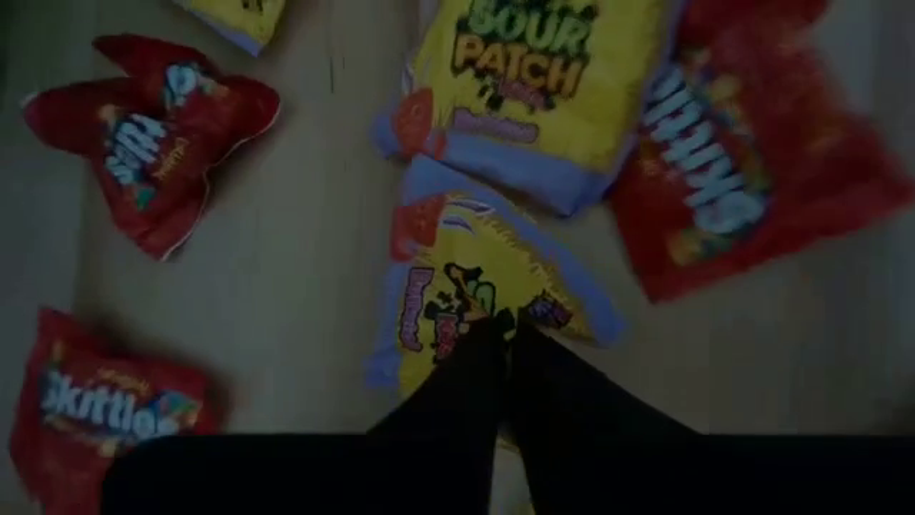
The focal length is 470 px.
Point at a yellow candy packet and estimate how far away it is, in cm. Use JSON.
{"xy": [535, 69], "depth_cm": 13.1}
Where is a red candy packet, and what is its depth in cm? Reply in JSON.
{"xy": [764, 172], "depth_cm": 11.6}
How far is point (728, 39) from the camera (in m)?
0.117
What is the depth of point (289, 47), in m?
0.168
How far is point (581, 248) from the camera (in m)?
0.142
